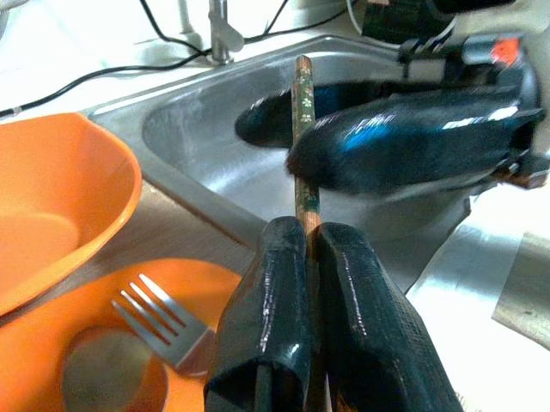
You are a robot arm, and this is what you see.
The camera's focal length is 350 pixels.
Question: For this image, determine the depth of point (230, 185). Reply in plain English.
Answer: The depth is 571 millimetres.

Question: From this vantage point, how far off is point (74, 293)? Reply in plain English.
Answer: It's roughly 192 millimetres from the lens.

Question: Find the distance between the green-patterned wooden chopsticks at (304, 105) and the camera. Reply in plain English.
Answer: The depth is 139 millimetres.

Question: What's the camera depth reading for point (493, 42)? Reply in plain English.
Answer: 120 millimetres, roughly.

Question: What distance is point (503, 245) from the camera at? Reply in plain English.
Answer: Point (503, 245) sits about 241 millimetres away.

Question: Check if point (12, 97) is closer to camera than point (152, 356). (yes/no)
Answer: no

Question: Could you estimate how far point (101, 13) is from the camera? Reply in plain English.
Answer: 430 millimetres from the camera.

